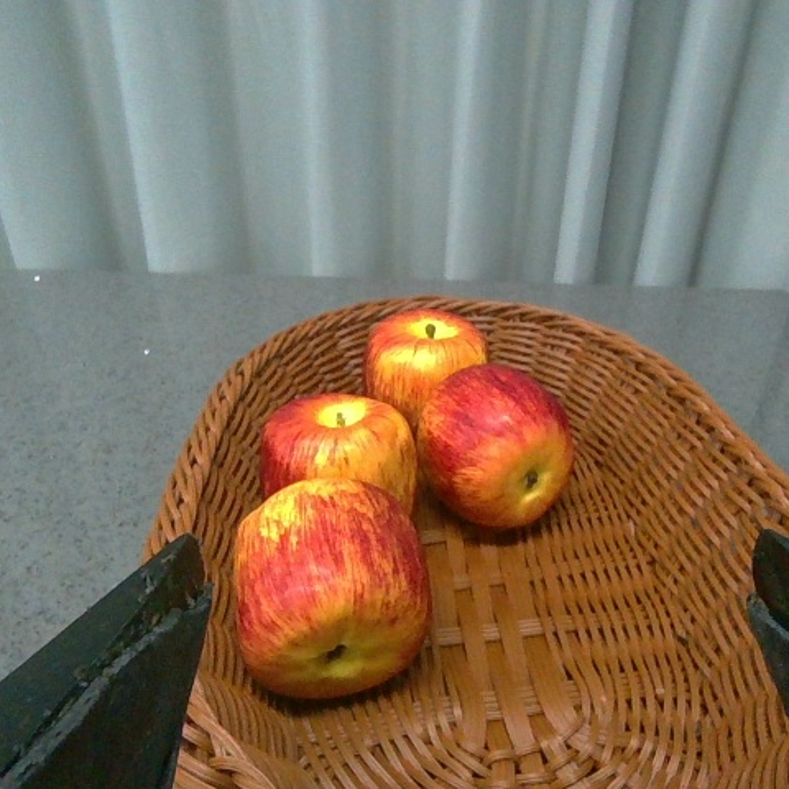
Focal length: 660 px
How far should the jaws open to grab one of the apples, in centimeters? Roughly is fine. The span of one of the apples from edge to edge is 6cm.
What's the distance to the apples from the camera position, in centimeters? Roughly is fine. The distance between the lens and the apples is 20cm.
